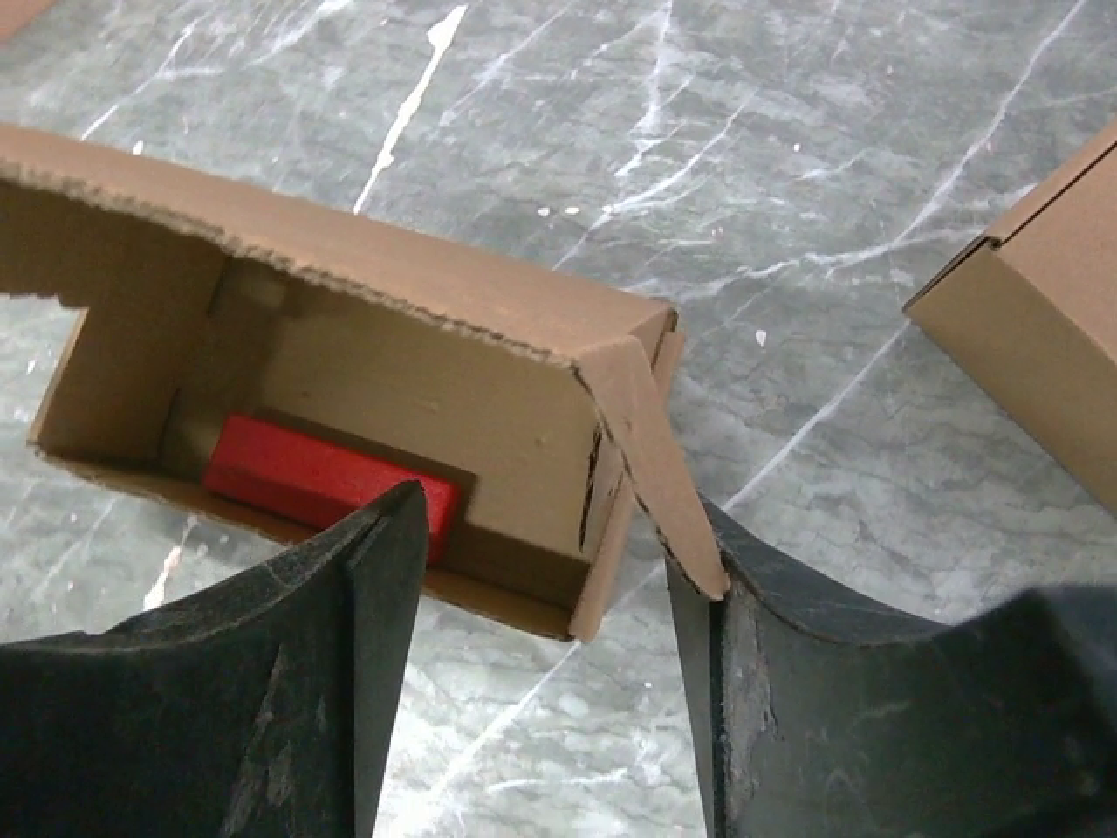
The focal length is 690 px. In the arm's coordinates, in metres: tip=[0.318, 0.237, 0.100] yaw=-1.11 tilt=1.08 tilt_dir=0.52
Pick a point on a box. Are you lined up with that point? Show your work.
Box: at (501, 376)
Spot straight below the gripper: (590, 514)
Gap right in the picture ≈ -0.032 m
Gap up in the picture ≈ 0.050 m
Picture right, in the arm's axes = (cos(yaw), sin(yaw)) = (cos(-1.11), sin(-1.11)) = (0.445, -0.896)
Picture up, in the arm's axes = (-sin(yaw), cos(yaw)) = (0.896, 0.445)
Move = gap right · picture right + gap up · picture up = -0.032 · (0.445, -0.896) + 0.050 · (0.896, 0.445) = (0.031, 0.051) m
Target = tip + move = (0.318, 0.237) + (0.031, 0.051) = (0.349, 0.288) m
Length of the move = √(0.031² + 0.051²) = 0.060 m
Lined up (within 0.02 m)? 0.060 ≥ 0.02, so no
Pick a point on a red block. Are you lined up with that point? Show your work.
Red block: at (276, 470)
Spot straight below the gripper: (590, 514)
Gap right in the picture ≈ -0.106 m
Gap up in the picture ≈ 0.014 m
Picture right, in the arm's axes = (cos(yaw), sin(yaw)) = (cos(-1.11), sin(-1.11)) = (0.445, -0.896)
Picture up, in the arm's axes = (-sin(yaw), cos(yaw)) = (0.896, 0.445)
Move = gap right · picture right + gap up · picture up = -0.106 · (0.445, -0.896) + 0.014 · (0.896, 0.445) = (-0.035, 0.101) m
Target = tip + move = (0.318, 0.237) + (-0.035, 0.101) = (0.283, 0.338) m
Length of the move = √((-0.035)² + 0.101²) = 0.107 m
Lined up (within 0.02 m)? 0.107 ≥ 0.02, so no
